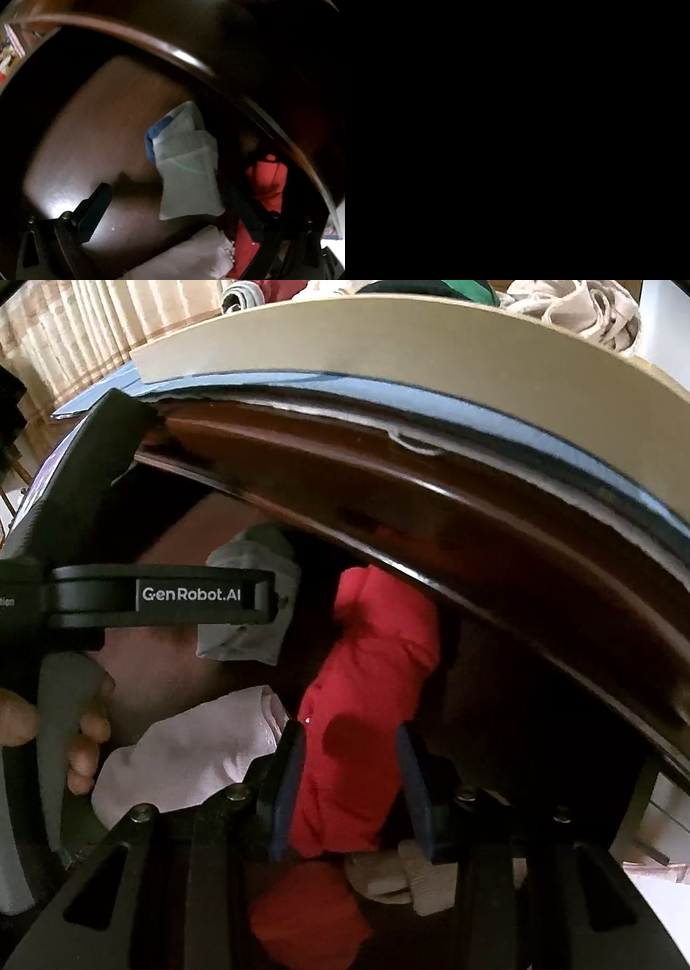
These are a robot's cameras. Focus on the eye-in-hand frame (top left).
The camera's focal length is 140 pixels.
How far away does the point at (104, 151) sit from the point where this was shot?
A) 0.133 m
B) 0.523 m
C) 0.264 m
A
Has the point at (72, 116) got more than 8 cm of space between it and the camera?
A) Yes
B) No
A
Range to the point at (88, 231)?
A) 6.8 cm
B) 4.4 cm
A
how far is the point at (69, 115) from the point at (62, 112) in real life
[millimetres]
11 mm
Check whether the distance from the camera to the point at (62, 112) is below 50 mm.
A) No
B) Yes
A
